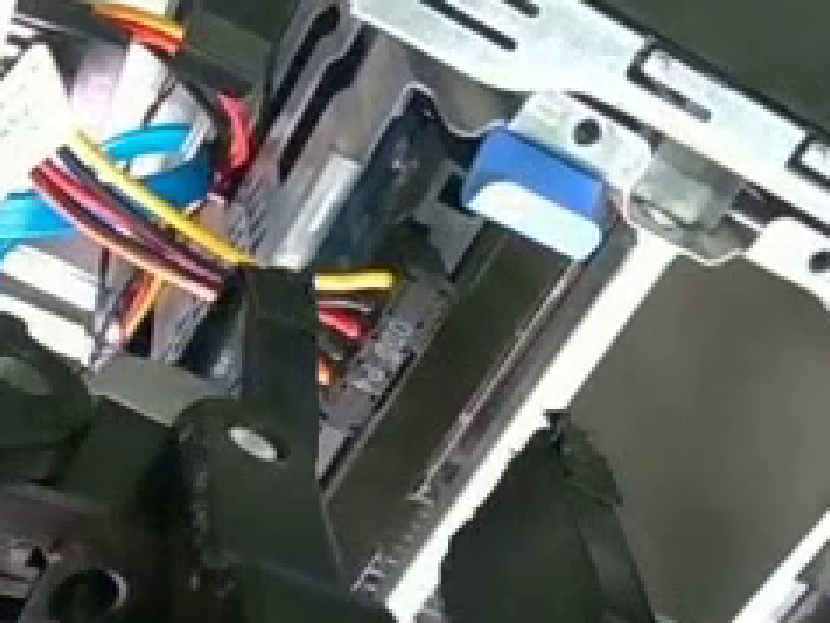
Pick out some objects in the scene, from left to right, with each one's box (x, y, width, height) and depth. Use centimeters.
1. multicolored wire bundle: [18, 4, 378, 339], 17.2 cm
2. blue plastic latch: [462, 130, 144, 132], 15.9 cm

